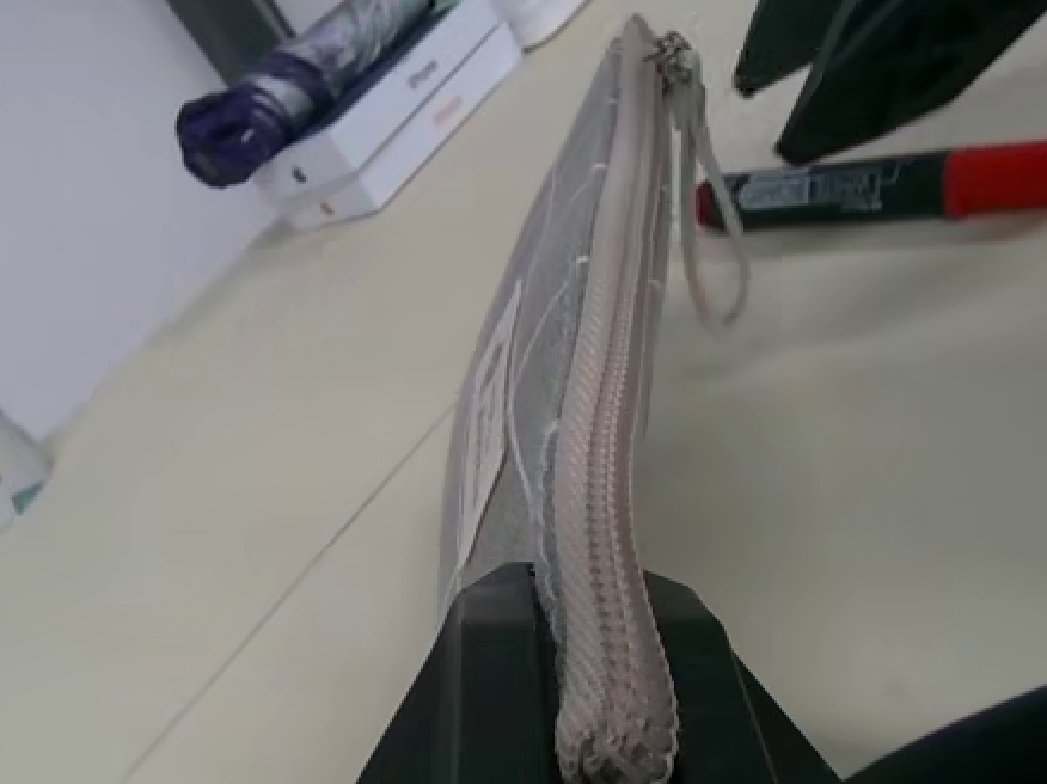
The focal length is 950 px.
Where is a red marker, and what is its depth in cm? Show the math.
Location: (892, 185)
Opposite edges: (900, 157), (905, 221)
Size in pixels = sqrt((905 - 900)^2 + (221 - 157)^2) = 64 px
Physical size: about 1.8 cm
Distance = focal length * physical size / size in pixels = 950 * 1.8 / 64 = 26.7 cm
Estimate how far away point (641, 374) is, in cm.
8.9
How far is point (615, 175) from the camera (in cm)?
11.3
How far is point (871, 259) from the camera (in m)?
0.260
